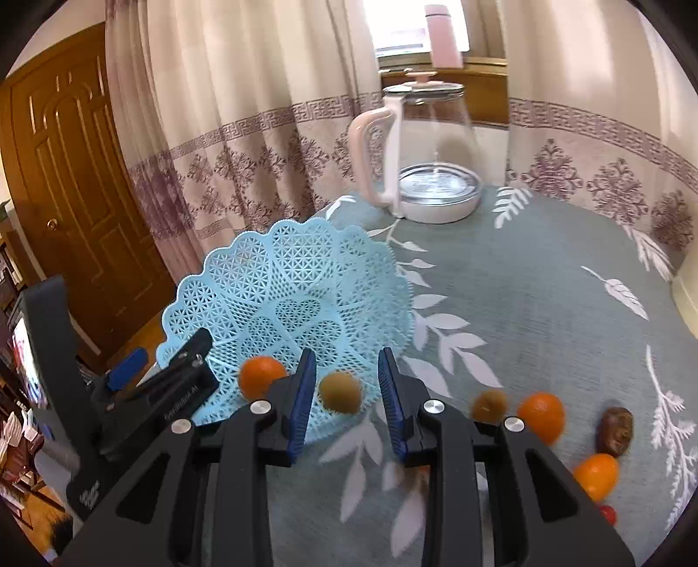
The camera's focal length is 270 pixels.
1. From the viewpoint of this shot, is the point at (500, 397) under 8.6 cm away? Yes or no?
no
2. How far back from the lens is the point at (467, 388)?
From the viewpoint of this photo, the point at (467, 388) is 18.0 cm away.
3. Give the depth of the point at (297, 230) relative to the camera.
The point at (297, 230) is at a depth of 27.6 cm.
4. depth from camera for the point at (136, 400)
The distance between the lens and the point at (136, 400) is 9.7 cm.
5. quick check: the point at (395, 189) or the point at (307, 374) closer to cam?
Between the point at (307, 374) and the point at (395, 189), the nearer to the camera turns out to be the point at (307, 374).
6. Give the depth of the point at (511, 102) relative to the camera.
Looking through the camera, the point at (511, 102) is about 30.1 cm away.
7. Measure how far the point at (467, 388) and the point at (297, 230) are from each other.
In the real scene, the point at (467, 388) and the point at (297, 230) are separated by 22.0 cm, point to point.
